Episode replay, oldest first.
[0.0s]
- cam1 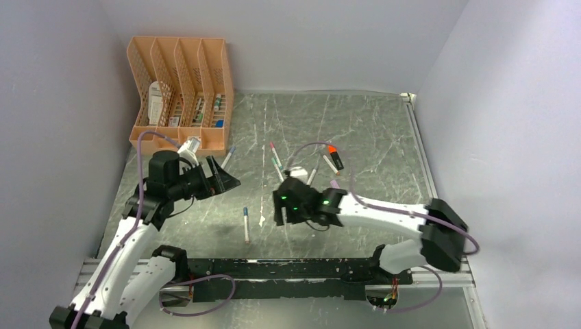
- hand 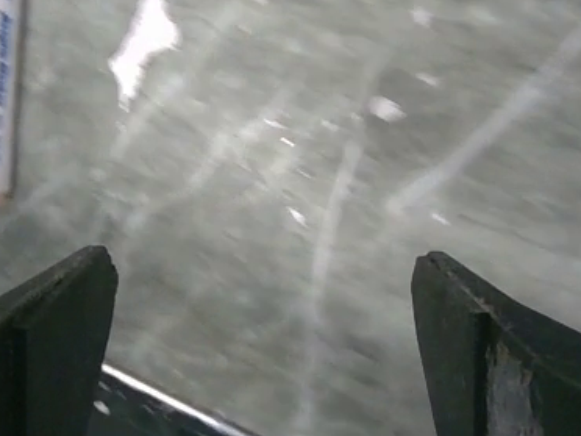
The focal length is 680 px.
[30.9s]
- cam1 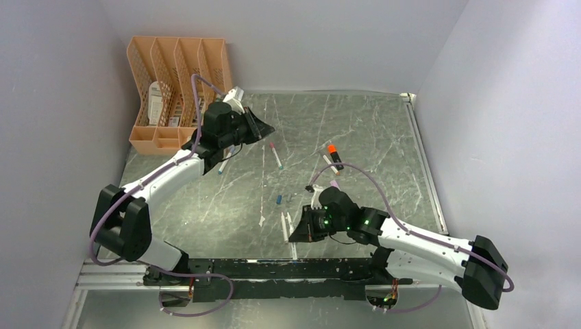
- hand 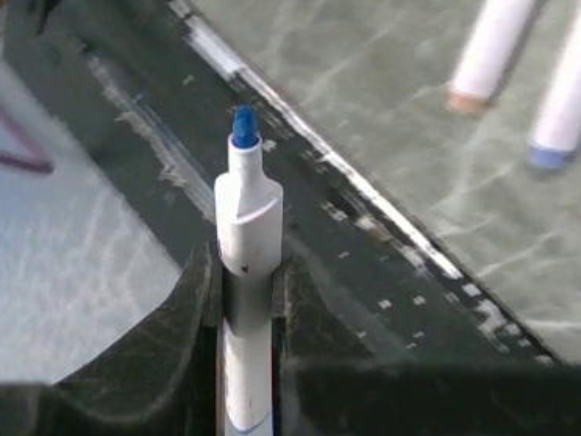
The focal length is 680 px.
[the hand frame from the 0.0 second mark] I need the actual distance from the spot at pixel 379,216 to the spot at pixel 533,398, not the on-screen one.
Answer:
It comes to 140 millimeters.
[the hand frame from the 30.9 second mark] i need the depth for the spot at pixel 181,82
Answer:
Looks like 303 millimeters.
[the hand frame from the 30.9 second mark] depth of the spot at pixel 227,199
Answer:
120 millimeters.
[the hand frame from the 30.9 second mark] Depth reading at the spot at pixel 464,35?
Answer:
Estimated at 202 millimeters.
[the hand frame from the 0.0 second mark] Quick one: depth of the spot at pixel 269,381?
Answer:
It's about 251 millimeters away.
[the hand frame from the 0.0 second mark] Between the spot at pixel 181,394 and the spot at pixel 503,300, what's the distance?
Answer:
It comes to 179 millimeters.
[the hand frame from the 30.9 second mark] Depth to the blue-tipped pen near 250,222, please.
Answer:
Its depth is about 118 millimeters.
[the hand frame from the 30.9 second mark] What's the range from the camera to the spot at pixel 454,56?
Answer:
Around 206 millimeters.
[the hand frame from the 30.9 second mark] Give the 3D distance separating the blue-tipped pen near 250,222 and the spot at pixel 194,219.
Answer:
Looks like 203 millimeters.
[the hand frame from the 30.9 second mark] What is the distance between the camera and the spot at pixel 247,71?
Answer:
About 272 millimeters from the camera.
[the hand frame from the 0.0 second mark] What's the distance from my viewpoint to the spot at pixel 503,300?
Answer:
I'd say 112 millimeters.
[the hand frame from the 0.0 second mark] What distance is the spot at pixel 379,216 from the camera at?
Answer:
Roughly 218 millimeters.
